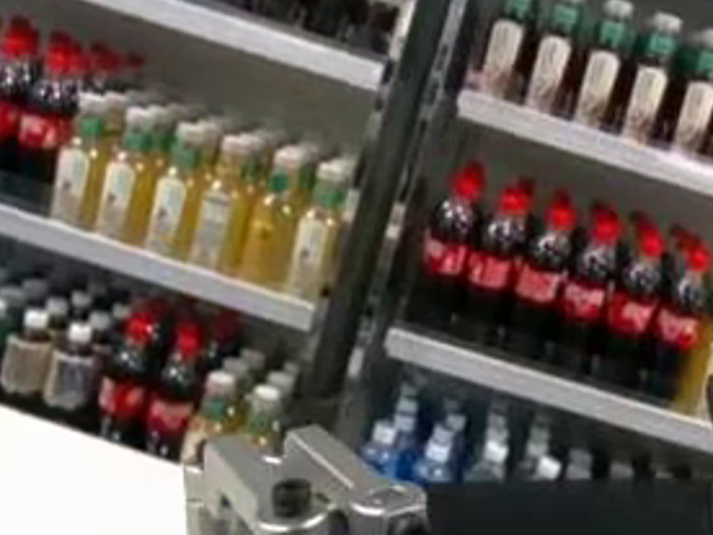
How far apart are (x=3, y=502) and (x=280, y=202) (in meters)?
0.839

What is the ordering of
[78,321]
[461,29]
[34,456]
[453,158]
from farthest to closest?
[78,321]
[453,158]
[461,29]
[34,456]

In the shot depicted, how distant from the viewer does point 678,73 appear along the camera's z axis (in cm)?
117.5

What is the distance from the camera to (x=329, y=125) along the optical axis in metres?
1.517

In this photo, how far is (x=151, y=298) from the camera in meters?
1.555

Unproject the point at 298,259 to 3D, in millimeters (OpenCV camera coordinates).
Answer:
(-77, -13, 1269)

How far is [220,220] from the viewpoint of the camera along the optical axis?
4.228 feet

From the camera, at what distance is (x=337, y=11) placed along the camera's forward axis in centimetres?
126.5

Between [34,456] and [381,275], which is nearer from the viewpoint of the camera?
[34,456]

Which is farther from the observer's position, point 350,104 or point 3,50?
point 350,104

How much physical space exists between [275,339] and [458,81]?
22.26 inches

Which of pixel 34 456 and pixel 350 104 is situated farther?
pixel 350 104

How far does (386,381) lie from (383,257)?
313 mm

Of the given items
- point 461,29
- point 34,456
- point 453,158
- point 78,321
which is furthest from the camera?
point 78,321

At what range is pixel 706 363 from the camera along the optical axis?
3.849ft

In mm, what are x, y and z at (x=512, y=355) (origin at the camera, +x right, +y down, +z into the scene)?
(226, 126, 1223)

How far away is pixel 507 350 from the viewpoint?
1235 millimetres

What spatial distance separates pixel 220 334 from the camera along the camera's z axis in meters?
1.409

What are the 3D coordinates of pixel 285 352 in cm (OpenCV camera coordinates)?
(-11.0, 13.9, 148.0)

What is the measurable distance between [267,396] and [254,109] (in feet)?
1.690

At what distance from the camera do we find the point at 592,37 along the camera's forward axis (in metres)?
1.196

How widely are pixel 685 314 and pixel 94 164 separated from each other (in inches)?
34.65

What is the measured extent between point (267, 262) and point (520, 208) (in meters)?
0.376
